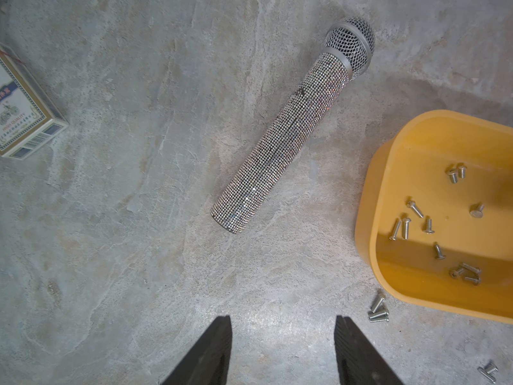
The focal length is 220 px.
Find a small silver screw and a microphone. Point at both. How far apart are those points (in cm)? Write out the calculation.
Small silver screw: pixel (411, 205), depth ≈ 24.7 cm
Microphone: pixel (342, 62), depth ≈ 19.9 cm
Gap in the image plane ≈ 15.5 cm
Depth gap = 24.7 − 19.9 = 4.8 cm
Straight-line distance = √(gap in the image plane² + depth gap²) = √(15.5² + 4.8²) = 16.2 cm
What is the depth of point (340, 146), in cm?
24.6
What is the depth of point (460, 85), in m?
0.25
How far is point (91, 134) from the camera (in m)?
0.22
